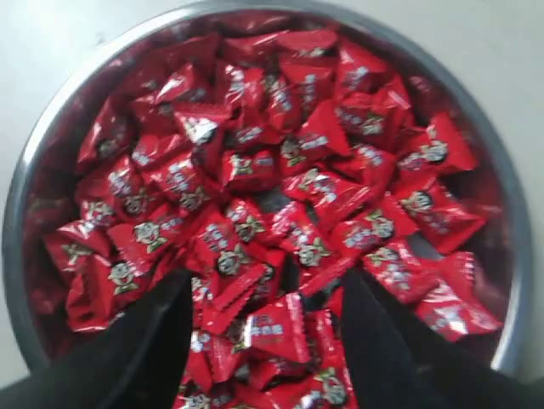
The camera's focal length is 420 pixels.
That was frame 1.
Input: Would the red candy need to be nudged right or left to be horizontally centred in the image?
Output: left
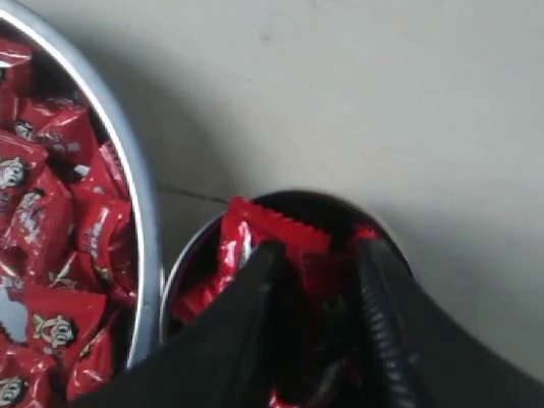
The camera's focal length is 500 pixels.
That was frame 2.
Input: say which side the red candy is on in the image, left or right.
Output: left
